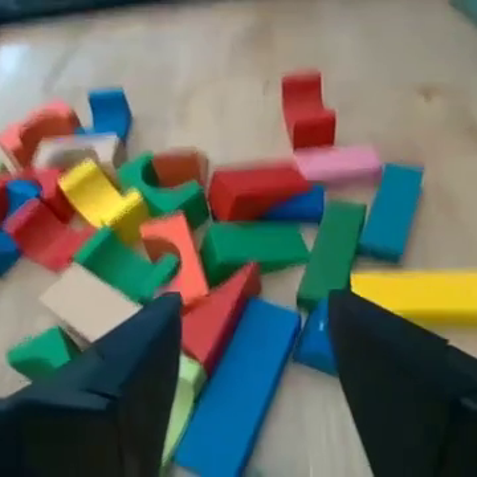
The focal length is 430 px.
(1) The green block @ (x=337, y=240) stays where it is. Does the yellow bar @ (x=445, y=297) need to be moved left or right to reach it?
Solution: left
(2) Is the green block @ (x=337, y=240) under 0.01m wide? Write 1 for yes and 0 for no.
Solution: 0
